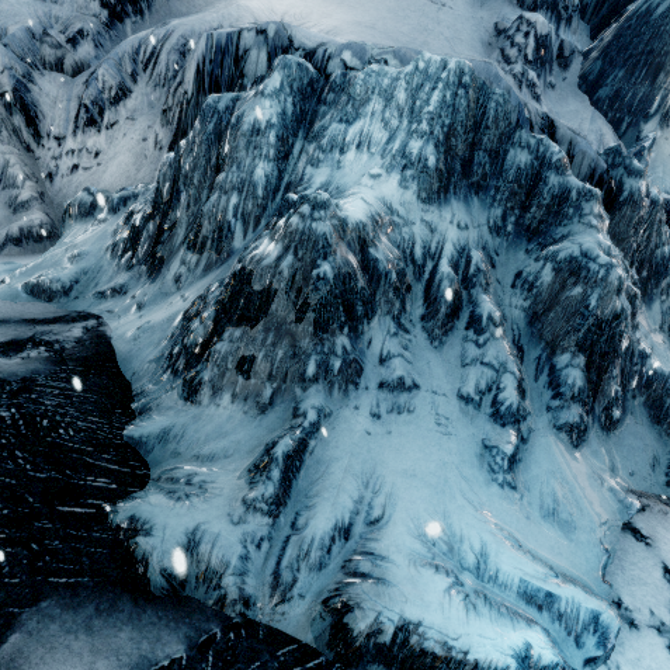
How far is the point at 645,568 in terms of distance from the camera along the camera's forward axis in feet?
18.0

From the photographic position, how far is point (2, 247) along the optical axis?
1044cm

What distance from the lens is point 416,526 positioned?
4.99m

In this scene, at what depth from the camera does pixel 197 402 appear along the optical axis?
245 inches

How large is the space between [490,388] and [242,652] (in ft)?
14.8

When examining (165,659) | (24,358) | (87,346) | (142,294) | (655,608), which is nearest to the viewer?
(165,659)

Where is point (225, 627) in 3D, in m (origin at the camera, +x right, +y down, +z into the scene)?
(-1.10, 2.94, 4.29)

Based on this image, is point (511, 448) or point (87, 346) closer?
point (511, 448)

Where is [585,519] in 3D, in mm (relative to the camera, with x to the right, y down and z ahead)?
(3497, 2587, 5865)

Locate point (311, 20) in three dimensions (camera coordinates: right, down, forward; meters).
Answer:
(-0.66, -9.26, 14.51)

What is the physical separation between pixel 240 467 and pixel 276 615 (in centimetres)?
171

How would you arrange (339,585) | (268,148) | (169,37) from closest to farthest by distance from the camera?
(339,585)
(268,148)
(169,37)

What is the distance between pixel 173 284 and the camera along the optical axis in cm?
840

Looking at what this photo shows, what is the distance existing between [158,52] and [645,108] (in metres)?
15.6

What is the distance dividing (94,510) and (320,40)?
8.70 meters

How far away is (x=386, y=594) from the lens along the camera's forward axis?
4.23m

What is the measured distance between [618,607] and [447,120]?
7363 mm

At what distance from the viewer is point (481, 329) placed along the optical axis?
6690 mm

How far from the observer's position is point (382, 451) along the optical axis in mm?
5704

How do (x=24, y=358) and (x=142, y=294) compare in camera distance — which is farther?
(x=142, y=294)

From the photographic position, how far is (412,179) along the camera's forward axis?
24.4ft

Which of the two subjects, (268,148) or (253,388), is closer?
(253,388)

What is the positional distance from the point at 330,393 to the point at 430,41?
13.3m
